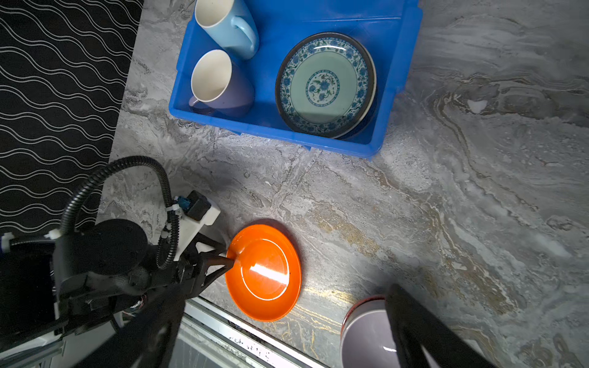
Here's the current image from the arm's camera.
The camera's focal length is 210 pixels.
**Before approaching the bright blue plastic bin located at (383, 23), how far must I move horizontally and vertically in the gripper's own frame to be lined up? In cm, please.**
right 16.9 centimetres; up 14.8 centimetres

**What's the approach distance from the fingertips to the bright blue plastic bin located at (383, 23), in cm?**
34.6 centimetres

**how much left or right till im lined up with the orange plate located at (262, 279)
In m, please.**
left 0.035 metres

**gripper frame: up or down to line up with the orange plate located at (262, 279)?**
down

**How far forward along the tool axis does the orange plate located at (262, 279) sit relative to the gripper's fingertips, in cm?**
19.5 centimetres

